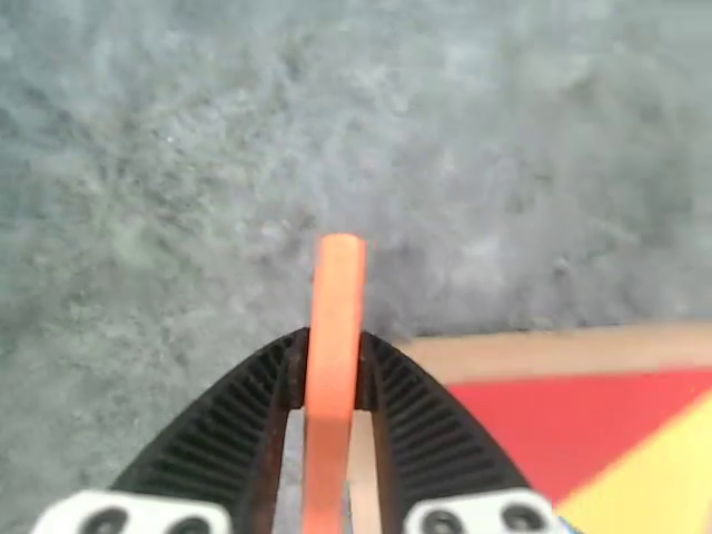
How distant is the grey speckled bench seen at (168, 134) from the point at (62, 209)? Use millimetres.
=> 37
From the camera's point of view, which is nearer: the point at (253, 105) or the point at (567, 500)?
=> point at (253, 105)
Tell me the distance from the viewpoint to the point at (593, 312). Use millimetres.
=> 166
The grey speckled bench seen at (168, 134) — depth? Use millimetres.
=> 135
